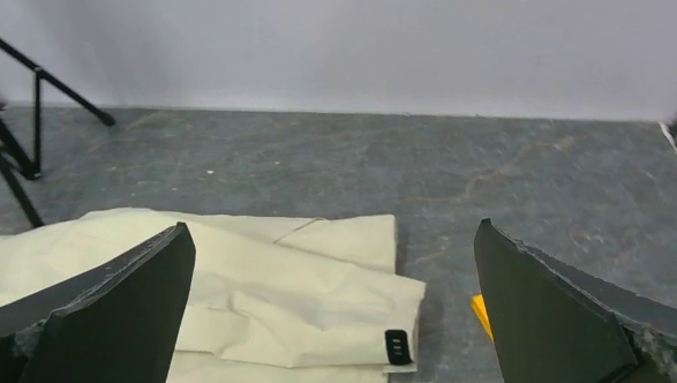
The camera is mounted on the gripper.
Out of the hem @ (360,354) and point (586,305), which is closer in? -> point (586,305)
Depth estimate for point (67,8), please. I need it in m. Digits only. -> 0.783
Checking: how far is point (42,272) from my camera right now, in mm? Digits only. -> 541
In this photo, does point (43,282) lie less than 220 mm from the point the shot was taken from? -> No.
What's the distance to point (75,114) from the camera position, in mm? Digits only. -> 866
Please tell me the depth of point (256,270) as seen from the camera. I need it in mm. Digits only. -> 552
